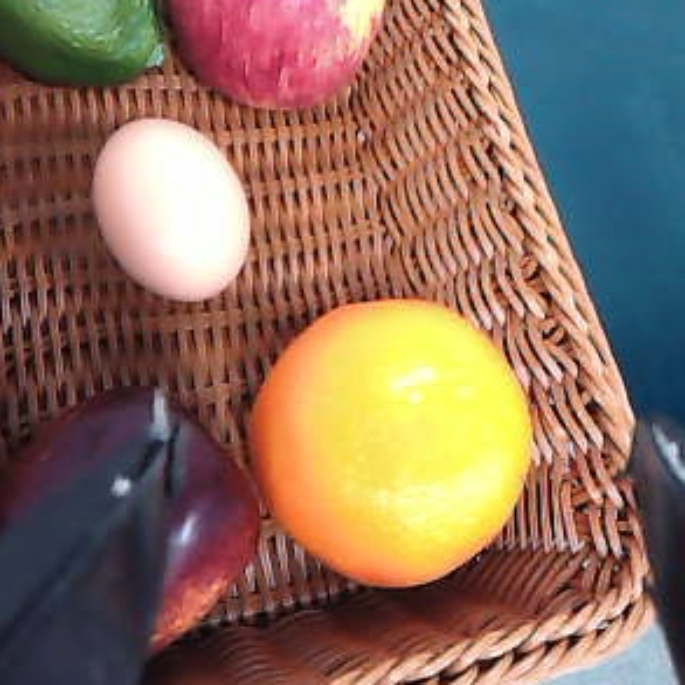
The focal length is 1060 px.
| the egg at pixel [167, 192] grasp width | 1.7 in. |
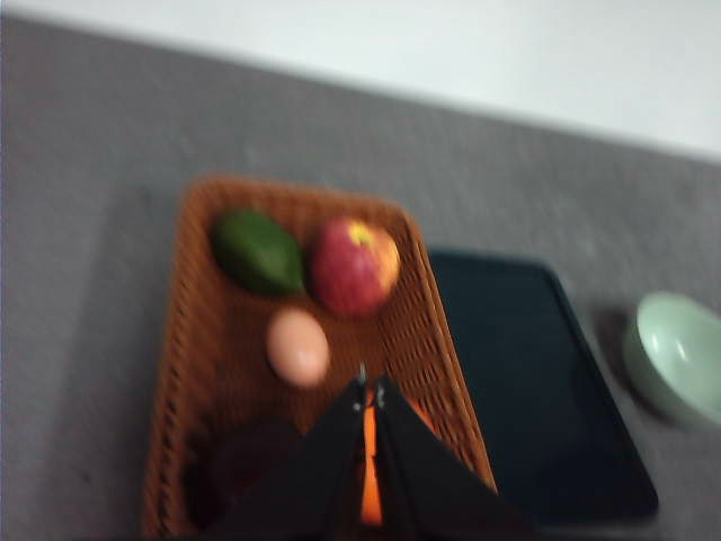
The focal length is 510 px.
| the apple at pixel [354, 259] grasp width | 2.7 in. |
